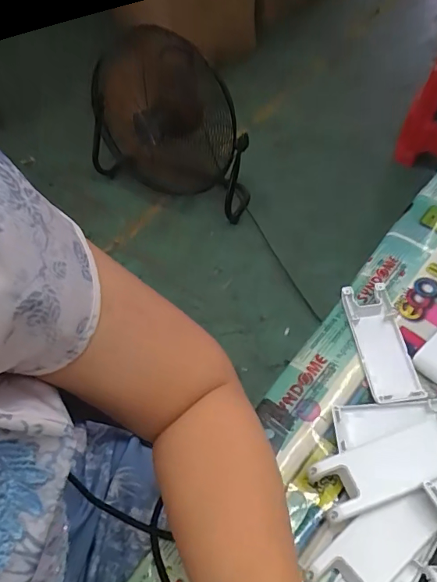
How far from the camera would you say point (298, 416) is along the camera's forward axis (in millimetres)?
353

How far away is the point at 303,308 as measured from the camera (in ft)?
4.178

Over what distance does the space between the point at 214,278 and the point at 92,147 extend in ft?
1.963

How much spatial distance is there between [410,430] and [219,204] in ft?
4.014

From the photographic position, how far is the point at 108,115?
1.439 metres

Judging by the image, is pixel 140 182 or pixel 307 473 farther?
pixel 140 182

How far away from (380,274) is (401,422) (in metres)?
0.144

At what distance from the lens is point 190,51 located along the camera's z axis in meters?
1.184

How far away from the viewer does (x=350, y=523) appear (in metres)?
0.295

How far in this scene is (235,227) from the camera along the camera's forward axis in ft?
4.828

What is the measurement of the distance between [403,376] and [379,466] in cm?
8.1

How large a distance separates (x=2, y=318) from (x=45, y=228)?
46 millimetres

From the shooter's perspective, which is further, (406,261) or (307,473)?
(406,261)

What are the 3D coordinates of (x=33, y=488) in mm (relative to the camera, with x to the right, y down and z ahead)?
(-99, 106, 242)

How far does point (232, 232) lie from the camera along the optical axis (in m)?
1.467

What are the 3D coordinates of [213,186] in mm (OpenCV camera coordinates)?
(-17, -347, 1501)

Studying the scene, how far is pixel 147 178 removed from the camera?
1.527 metres

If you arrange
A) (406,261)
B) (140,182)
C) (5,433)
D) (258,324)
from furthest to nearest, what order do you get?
(140,182) → (258,324) → (406,261) → (5,433)

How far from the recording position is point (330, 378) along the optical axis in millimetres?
367

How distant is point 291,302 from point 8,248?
1148 millimetres

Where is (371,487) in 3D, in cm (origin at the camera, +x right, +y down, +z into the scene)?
(10.3, 13.2, 30.1)

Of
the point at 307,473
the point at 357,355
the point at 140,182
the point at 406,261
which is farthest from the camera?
the point at 140,182

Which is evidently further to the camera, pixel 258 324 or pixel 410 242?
pixel 258 324
